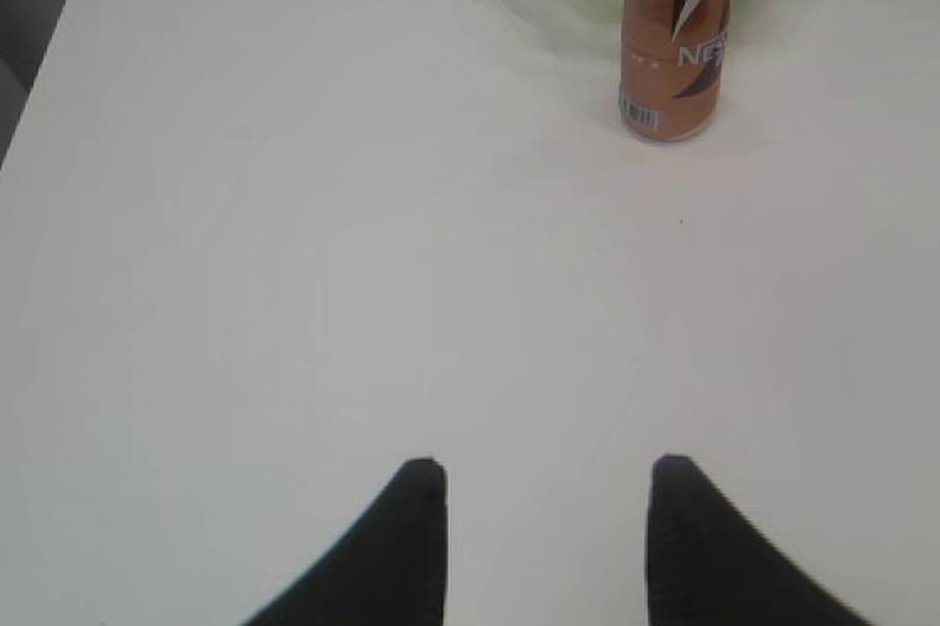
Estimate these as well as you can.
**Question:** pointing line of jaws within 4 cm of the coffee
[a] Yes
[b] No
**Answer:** b

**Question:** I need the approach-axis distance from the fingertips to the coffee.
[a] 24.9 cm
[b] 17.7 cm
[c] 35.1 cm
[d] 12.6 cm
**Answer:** c

